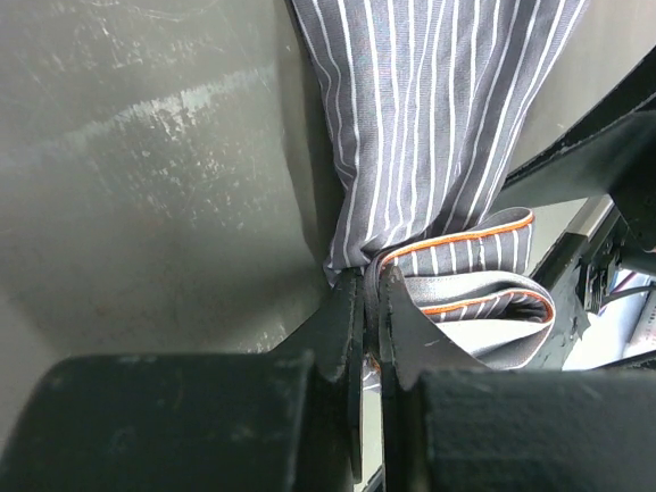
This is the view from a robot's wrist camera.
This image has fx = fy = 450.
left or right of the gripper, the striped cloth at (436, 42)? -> right
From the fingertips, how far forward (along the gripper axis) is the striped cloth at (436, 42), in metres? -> 0.036 metres
